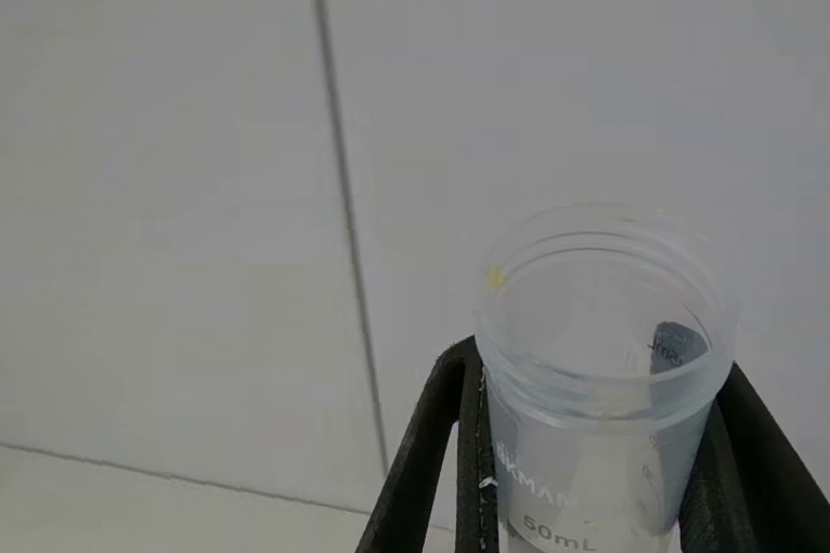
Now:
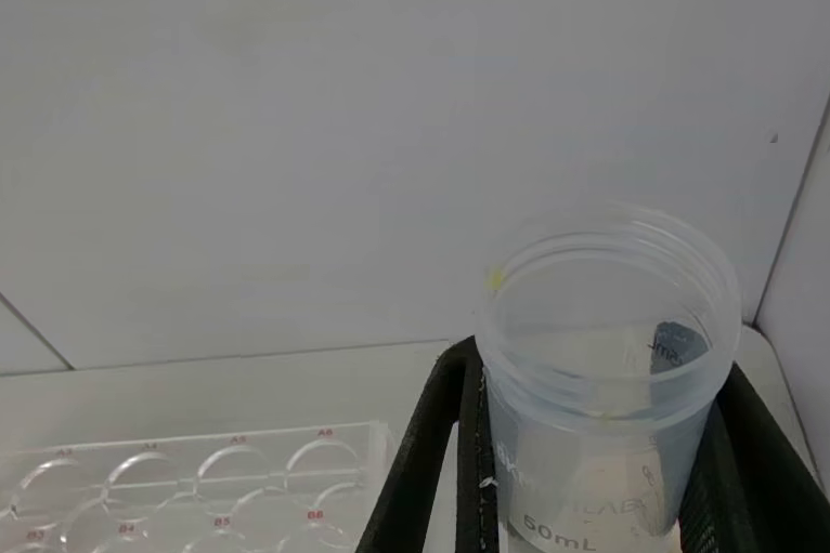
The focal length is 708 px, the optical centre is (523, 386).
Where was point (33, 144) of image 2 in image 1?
hidden
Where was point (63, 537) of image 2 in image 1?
out of view
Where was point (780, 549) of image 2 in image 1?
on the gripper
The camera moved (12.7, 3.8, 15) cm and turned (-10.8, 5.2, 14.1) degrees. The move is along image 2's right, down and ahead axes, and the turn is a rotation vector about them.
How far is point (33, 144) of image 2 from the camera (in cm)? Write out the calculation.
Match in image 1: hidden, so can't triangulate
Depth by eye ≈ 28.6 cm
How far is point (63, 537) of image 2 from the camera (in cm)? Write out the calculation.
Match in image 1: out of view, so can't triangulate
Depth by eye ≈ 29.6 cm
